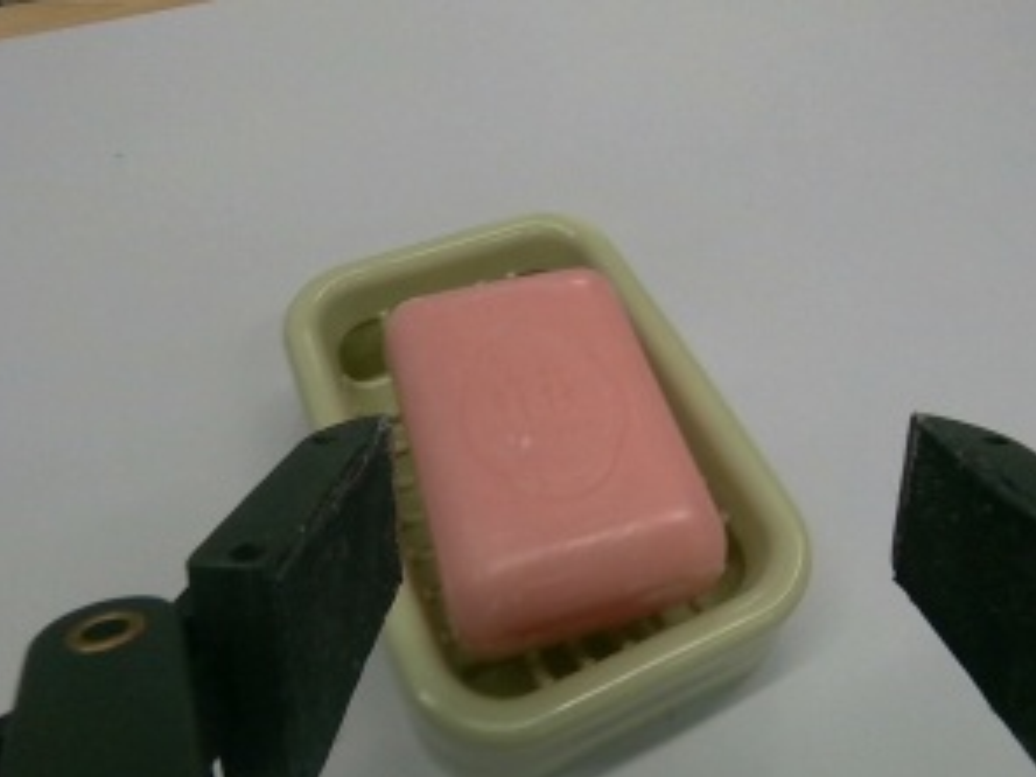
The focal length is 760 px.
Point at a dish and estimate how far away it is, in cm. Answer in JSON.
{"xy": [771, 540], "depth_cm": 15.4}
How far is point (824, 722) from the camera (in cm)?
16.3
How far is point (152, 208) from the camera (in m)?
0.242
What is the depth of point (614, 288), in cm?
18.8
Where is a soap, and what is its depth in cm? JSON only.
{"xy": [554, 449], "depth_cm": 14.7}
